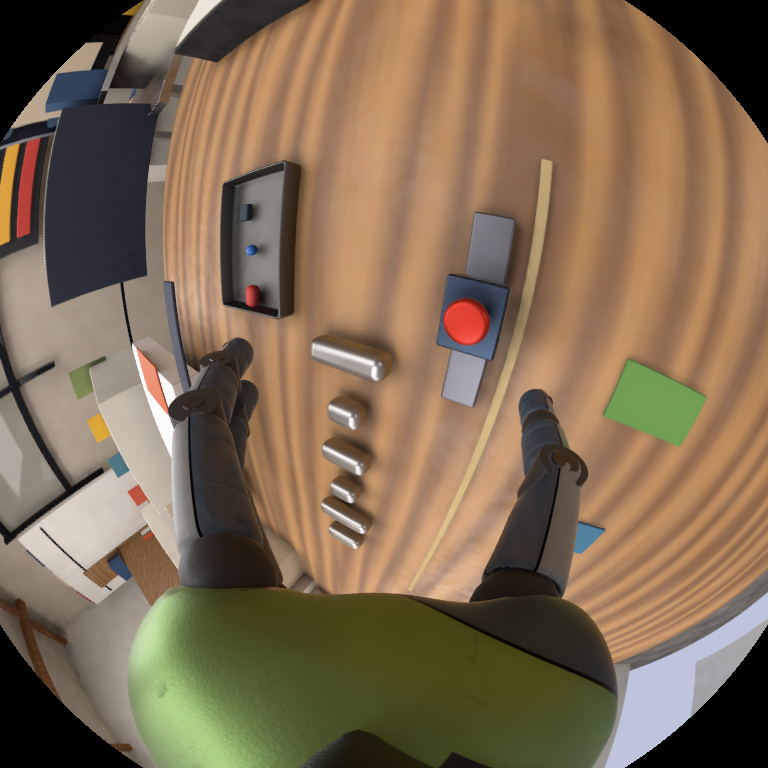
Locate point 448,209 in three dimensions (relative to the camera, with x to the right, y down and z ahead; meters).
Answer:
(0.045, -0.123, 0.161)

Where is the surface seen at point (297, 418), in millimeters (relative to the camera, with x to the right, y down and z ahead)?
(-111, 44, 337)

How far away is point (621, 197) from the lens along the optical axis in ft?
0.320

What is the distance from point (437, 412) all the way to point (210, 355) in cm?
18.3

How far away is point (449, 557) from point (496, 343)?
0.302 m

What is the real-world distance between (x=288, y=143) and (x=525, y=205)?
234 millimetres

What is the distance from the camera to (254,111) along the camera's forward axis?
7.22 inches

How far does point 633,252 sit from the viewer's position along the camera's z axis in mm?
109

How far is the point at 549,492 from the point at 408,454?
0.688 feet

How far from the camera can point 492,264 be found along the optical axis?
0.154 m

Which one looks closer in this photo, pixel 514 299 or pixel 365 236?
pixel 514 299

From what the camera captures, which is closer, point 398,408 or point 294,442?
point 398,408

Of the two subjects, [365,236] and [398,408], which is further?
[398,408]

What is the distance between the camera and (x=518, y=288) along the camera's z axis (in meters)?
0.162

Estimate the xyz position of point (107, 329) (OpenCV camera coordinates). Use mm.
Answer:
(-2485, -490, 1516)

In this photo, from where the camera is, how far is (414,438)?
256 mm

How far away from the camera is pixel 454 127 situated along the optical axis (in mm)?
129

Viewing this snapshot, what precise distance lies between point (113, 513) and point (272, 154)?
3.424m

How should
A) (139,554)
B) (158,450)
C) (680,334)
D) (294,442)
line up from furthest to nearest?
(139,554) > (158,450) > (294,442) > (680,334)

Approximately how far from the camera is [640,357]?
13.1 cm

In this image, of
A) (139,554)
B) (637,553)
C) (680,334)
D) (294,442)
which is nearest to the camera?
(680,334)

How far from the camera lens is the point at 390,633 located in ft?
0.077

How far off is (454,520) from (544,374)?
193 mm
